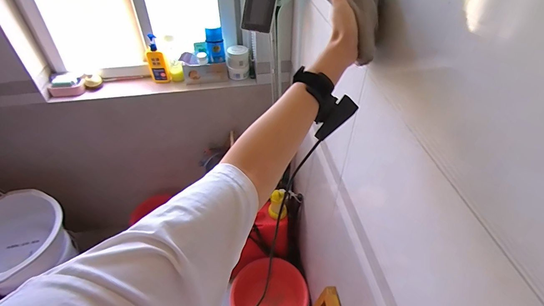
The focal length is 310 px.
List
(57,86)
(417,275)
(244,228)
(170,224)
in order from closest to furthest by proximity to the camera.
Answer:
(170,224) → (244,228) → (417,275) → (57,86)

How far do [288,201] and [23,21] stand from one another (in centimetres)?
154.8

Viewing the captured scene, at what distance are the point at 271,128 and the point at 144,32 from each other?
109.3cm

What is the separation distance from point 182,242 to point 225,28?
1176 millimetres

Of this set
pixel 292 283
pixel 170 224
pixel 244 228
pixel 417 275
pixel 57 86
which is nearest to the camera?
pixel 170 224

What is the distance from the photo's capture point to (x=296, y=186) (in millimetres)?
1322

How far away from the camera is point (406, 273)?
1.843 ft

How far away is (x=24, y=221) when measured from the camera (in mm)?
1283

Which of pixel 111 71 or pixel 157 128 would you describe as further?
pixel 157 128

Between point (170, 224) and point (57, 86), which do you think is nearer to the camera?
point (170, 224)

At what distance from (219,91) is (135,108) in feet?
1.26

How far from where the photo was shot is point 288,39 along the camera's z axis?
1188 millimetres

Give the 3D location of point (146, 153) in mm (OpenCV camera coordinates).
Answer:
(-728, 4, 1787)

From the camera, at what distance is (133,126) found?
153.9 cm

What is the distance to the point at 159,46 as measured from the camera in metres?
1.27

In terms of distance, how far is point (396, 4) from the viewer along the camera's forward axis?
1.609 feet

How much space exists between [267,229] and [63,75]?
1064 millimetres

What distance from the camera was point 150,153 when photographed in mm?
1795

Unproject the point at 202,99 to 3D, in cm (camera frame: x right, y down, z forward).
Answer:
(-32.4, -24.7, 142.7)

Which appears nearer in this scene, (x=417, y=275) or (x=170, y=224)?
(x=170, y=224)

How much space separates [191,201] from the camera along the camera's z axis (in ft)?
0.96

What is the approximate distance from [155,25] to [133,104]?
351 millimetres

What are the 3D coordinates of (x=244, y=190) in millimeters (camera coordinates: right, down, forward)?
(-29, 40, 327)
